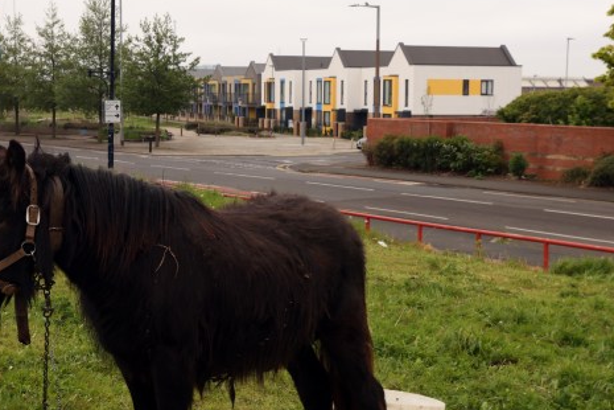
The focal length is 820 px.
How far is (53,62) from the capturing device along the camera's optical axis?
58464mm

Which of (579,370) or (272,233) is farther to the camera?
(579,370)

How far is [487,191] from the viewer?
30.5 metres

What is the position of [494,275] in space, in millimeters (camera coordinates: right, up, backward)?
(2709, -1024, -12032)

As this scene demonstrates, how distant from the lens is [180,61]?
173 feet

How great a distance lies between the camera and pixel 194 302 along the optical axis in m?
4.21

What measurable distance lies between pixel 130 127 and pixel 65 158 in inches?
2387

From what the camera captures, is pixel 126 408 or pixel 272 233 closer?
pixel 272 233

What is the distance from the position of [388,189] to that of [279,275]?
85.4 ft

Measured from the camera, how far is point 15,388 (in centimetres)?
649

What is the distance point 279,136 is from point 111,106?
49.4 metres

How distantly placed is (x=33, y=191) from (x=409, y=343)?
4977 millimetres

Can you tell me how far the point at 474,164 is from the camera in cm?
3468

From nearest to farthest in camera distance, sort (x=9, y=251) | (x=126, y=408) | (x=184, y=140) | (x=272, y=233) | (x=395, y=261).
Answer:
(x=9, y=251) < (x=272, y=233) < (x=126, y=408) < (x=395, y=261) < (x=184, y=140)

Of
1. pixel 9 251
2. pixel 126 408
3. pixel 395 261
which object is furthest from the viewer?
pixel 395 261

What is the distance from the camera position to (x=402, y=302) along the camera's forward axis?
971cm

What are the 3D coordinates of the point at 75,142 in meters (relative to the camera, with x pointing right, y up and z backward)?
(-15.19, 4.11, -53.47)

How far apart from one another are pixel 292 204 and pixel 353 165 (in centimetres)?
3577

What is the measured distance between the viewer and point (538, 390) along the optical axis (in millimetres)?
6892

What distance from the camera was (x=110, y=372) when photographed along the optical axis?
7.03m

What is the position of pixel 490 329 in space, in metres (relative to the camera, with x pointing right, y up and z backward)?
(1.87, -1.27, -8.47)

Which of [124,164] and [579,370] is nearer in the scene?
[579,370]

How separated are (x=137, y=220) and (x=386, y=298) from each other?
600 cm
